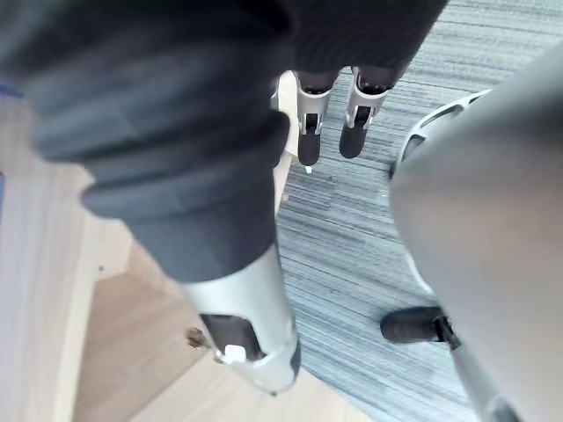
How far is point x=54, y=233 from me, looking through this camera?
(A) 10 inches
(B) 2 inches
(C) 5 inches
A
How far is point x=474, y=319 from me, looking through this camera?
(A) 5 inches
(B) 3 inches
A
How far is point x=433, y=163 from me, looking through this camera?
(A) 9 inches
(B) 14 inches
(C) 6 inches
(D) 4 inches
C
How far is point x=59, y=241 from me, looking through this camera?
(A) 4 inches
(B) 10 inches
B
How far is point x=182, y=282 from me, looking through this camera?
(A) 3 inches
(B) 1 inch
A
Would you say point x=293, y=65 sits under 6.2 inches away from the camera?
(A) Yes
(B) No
A
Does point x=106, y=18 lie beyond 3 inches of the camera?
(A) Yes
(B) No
B
